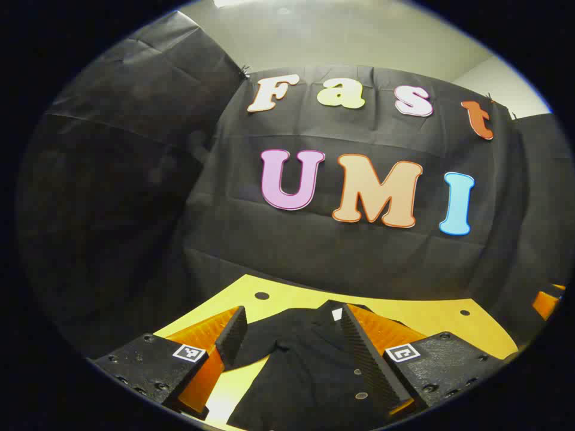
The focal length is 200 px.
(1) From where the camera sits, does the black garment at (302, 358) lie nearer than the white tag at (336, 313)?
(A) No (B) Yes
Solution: B
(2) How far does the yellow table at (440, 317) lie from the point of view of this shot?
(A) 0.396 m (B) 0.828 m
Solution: A
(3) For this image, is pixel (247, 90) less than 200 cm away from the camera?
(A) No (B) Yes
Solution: B
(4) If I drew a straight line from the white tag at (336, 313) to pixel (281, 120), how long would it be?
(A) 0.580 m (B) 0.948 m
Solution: B
